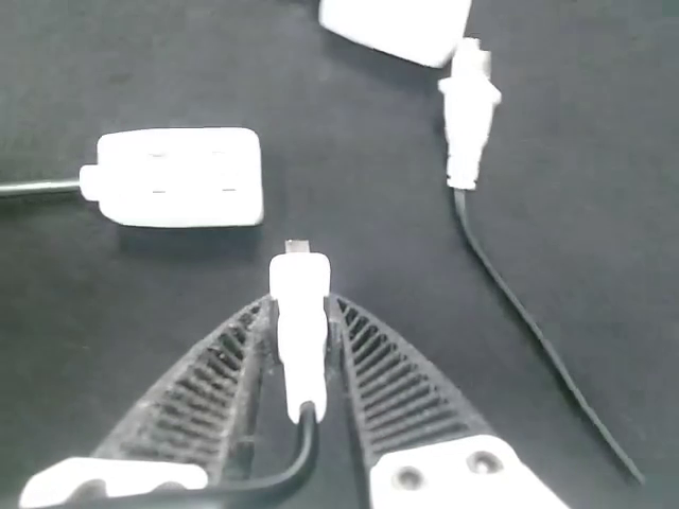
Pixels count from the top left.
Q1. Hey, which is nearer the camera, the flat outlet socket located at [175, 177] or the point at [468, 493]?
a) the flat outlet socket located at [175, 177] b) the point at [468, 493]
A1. b)

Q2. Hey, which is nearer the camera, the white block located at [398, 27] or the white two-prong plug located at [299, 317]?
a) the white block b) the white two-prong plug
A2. b)

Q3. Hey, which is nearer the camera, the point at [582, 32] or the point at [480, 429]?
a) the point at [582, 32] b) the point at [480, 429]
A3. b)

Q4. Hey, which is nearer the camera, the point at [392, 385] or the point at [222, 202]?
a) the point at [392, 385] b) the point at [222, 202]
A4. a)

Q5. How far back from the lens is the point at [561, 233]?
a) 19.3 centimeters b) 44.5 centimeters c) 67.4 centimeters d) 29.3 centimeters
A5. a)

